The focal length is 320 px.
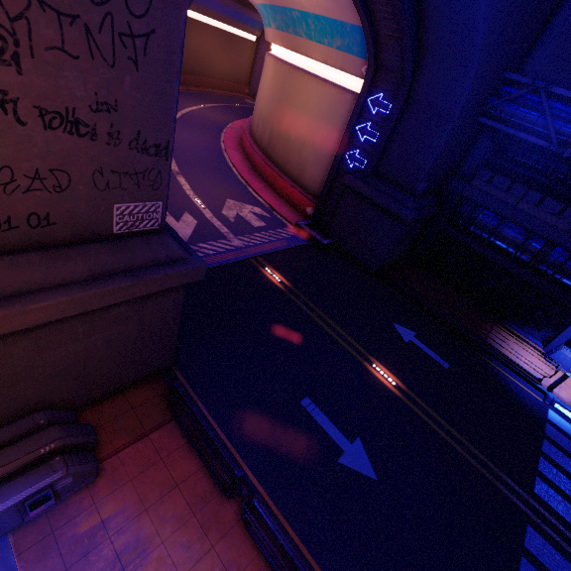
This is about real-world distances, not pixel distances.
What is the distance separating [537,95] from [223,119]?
30.3 meters

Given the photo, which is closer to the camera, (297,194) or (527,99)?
(527,99)

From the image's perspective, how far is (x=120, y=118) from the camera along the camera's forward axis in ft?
16.1

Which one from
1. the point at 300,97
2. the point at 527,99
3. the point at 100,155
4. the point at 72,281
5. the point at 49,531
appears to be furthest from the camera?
the point at 300,97

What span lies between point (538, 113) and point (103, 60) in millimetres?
17207

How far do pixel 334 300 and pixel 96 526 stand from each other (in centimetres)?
1113

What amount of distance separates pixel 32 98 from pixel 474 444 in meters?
14.2

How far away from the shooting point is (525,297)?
1734 centimetres

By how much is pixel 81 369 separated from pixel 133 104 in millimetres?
5513

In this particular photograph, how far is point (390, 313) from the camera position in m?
15.5

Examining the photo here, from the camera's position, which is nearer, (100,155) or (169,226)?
(100,155)

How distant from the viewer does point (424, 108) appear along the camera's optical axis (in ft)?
47.1

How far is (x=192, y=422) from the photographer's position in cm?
845

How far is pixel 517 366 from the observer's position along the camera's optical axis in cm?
1496

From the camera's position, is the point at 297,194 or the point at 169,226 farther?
the point at 297,194

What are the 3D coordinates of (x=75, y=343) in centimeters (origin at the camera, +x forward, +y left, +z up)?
(652, 420, -115)

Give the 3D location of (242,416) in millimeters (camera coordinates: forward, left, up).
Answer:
(9178, 1213, -3714)

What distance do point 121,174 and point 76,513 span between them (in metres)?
6.54

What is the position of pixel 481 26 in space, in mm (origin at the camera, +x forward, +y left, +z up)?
(10437, -6733, 8918)

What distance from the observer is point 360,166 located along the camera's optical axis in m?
17.2

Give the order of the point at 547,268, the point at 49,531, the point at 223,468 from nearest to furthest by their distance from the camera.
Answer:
the point at 49,531, the point at 223,468, the point at 547,268

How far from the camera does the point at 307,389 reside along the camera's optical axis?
1059cm

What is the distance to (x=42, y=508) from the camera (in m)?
5.71
